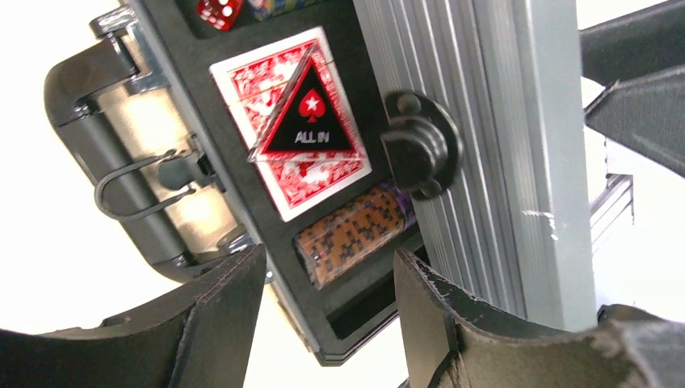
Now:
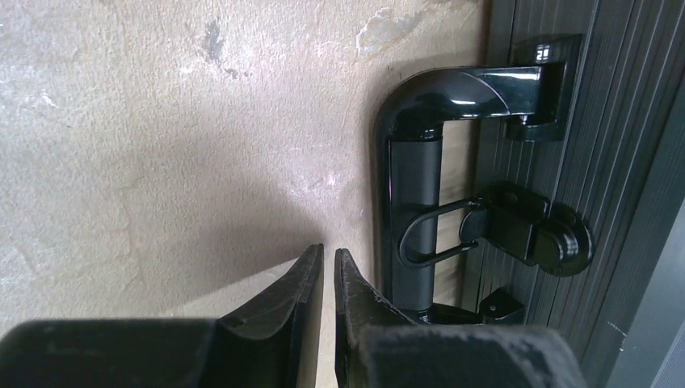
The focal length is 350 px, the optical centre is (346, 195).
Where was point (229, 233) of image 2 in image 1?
out of view
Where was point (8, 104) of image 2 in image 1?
out of view
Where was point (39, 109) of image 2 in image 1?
out of view
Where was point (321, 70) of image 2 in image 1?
out of view
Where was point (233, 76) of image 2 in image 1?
out of view
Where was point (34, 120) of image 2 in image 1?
out of view
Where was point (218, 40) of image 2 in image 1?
out of view
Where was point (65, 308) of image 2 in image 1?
out of view
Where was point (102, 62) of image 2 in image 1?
out of view
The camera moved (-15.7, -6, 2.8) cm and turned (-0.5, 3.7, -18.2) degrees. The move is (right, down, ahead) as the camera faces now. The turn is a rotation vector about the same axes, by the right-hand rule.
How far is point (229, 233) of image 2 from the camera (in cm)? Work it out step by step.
Match in image 1: out of view, so can't triangulate
Depth ≈ 13.4 cm
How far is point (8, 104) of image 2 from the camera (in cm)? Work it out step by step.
Match in image 1: out of view, so can't triangulate
Depth ≈ 9.0 cm
